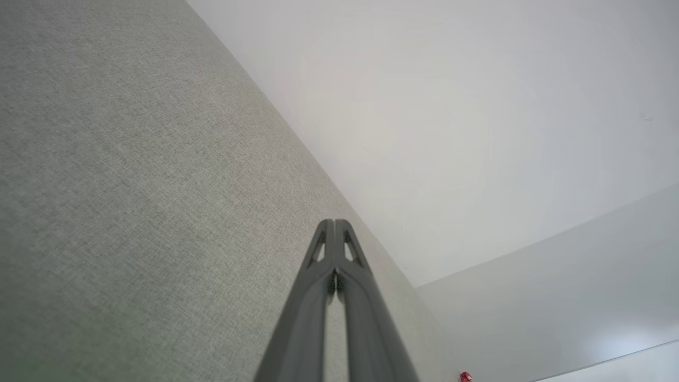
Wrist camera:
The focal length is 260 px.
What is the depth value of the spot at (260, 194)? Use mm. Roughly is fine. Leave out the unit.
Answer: 274
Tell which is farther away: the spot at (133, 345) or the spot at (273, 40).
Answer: spot at (273, 40)
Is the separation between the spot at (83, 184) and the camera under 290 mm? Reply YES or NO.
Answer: YES
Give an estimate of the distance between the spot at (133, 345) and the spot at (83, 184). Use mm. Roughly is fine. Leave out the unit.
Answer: 96
